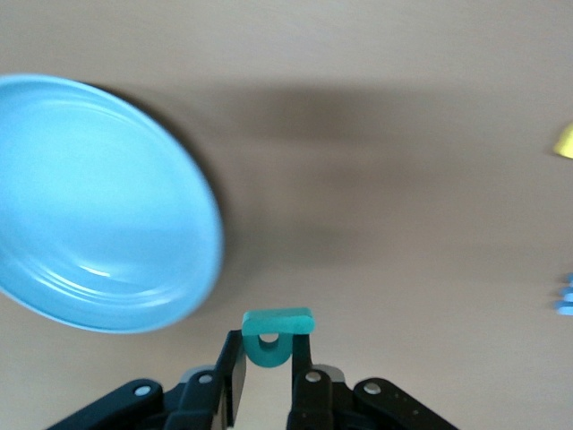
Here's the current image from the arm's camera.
Is point (210, 207) or is point (432, 261) the farther one from the camera?
point (432, 261)

Looking at this photo, what's the depth of point (74, 202) in centimeters?
approximately 25.4 cm

How far does point (459, 405) lie from the point of view of this shot in centimeters?
approximately 33.8 cm

